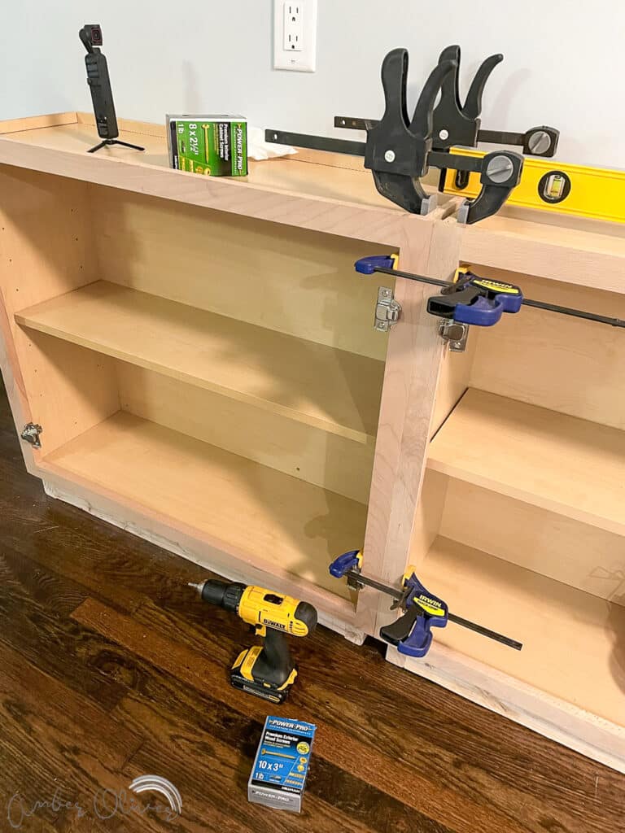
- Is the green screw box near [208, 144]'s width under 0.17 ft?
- no
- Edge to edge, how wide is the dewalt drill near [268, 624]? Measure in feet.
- about 0.6 ft
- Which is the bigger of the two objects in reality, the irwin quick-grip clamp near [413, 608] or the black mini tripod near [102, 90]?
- the irwin quick-grip clamp
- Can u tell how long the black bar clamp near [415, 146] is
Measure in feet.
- about 0.9 ft
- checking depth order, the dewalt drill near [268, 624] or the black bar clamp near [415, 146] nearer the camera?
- the black bar clamp
